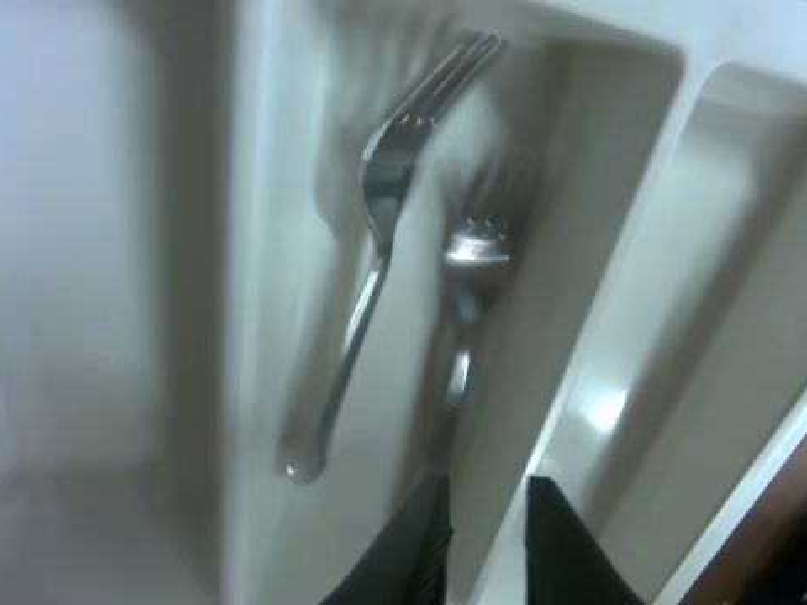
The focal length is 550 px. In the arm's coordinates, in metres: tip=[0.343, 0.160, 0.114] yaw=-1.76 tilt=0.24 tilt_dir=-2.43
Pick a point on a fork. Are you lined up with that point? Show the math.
Fork: pixel (399, 140)
Spot straight below the gripper: (422, 217)
Error right in the image: about -0.006 m
Error up in the image: about 0.027 m
Image right, in the arm's axes = (cos(yaw), sin(yaw)) = (cos(-1.76), sin(-1.76)) = (-0.188, -0.982)
Image up, in the arm's axes = (-sin(yaw), cos(yaw)) = (0.982, -0.188)
Move = error right * image right + error up * image up = -0.006 * (-0.188, -0.982) + 0.027 * (0.982, -0.188) = (0.028, 0.001) m
New position = tip + move = (0.343, 0.160) + (0.028, 0.001) = (0.371, 0.161) m
Length of the move = sqrt(0.028^2 + 0.001^2) = 0.028 m
Lined up (within 0.02 m)? 0.028 >= 0.02, so no
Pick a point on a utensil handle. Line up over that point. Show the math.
Utensil handle: pixel (306, 436)
Spot straight below the gripper: (422, 217)
Error right in the image: about -0.056 m
Error up in the image: about -0.100 m
Image right, in the arm's axes = (cos(yaw), sin(yaw)) = (cos(-1.76), sin(-1.76)) = (-0.188, -0.982)
Image up, in the arm's axes = (-sin(yaw), cos(yaw)) = (0.982, -0.188)
Move = error right * image right + error up * image up = -0.056 * (-0.188, -0.982) + (-0.100) * (0.982, -0.188) = (-0.088, 0.074) m
New position = tip + move = (0.343, 0.160) + (-0.088, 0.074) = (0.255, 0.234) m
Length of the move = sqrt((-0.088)^2 + 0.074^2) = 0.115 m
Lined up to begin with (within 0.02 m)? 0.115 >= 0.02, so no
